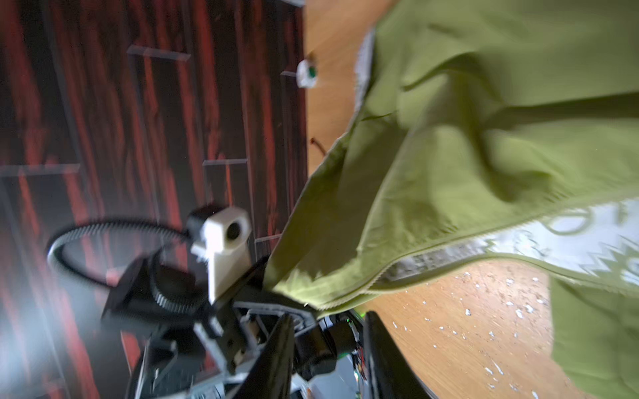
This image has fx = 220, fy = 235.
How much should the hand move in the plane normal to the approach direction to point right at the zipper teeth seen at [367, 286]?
3.1 cm to the right, then 3.9 cm down.
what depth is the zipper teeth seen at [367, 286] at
16.2 cm.
